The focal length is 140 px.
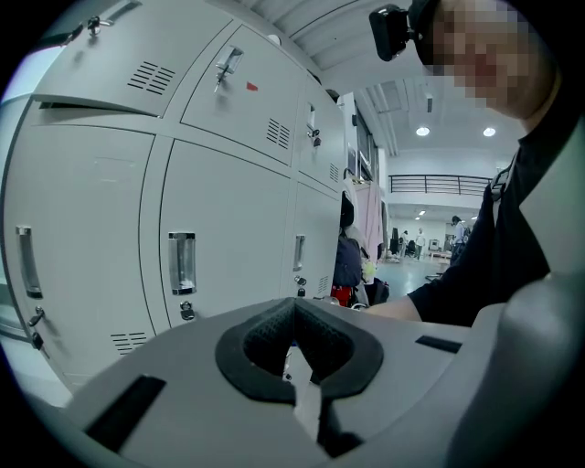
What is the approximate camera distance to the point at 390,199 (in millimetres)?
4386

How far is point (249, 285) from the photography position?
284 millimetres

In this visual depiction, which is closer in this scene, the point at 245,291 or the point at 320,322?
the point at 320,322

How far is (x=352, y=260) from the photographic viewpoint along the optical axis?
2.997ft

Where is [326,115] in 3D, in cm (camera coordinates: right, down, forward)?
(13.3, -46.7, 44.3)

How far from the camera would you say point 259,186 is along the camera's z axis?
0.278m

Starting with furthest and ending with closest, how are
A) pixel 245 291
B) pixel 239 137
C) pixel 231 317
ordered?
pixel 245 291
pixel 239 137
pixel 231 317

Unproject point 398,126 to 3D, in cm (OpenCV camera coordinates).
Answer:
(354.4, -360.8, 329.1)

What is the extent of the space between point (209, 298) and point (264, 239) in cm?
16.3

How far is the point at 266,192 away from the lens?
292mm

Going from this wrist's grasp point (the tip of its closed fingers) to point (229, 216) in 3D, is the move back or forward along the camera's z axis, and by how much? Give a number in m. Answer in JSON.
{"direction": "forward", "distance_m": 0.129}

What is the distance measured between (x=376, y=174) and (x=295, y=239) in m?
5.068

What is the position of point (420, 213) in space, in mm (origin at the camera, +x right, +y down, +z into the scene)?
(4954, -762, 4206)

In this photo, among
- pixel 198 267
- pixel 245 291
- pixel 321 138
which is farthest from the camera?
pixel 321 138

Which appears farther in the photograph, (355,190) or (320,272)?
(355,190)

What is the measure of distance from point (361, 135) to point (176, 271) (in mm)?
4589

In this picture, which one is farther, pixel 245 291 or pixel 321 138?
pixel 321 138

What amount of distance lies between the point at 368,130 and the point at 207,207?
5.439 m

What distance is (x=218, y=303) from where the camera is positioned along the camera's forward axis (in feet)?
0.772

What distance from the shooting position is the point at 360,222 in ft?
3.646

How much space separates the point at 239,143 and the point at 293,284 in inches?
15.07

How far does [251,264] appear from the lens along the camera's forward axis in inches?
11.18

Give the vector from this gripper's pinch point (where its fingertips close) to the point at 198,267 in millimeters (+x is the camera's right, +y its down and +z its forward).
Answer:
(-169, 5, 95)

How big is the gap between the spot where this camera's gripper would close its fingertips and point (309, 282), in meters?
0.366

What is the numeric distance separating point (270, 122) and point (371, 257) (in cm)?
119.1

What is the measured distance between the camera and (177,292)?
17.9cm

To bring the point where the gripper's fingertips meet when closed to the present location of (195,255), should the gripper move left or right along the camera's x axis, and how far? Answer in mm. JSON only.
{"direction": "left", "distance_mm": 171}
